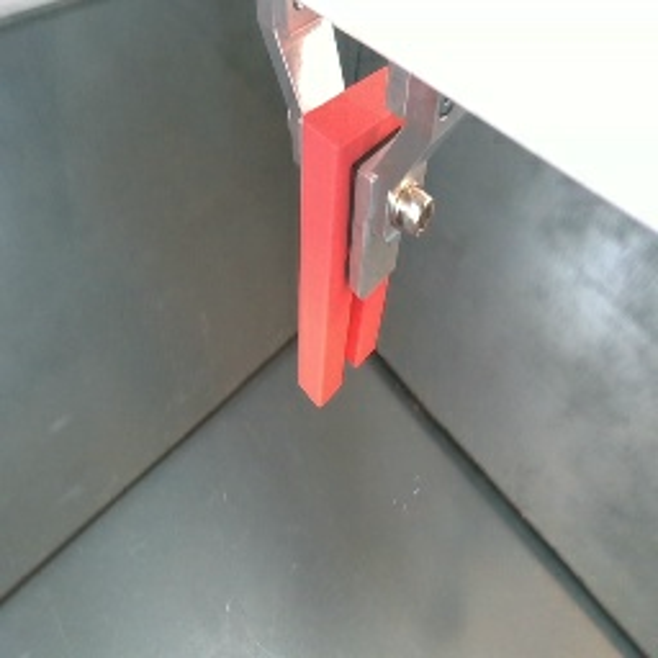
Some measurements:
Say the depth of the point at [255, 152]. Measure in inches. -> About 11.9 in
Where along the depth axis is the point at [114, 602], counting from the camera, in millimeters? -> About 243 mm
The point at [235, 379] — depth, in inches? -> About 12.0 in
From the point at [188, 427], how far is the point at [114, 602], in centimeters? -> About 9.1 cm
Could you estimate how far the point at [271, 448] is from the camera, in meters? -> About 0.296 m
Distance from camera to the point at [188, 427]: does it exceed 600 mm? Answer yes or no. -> No
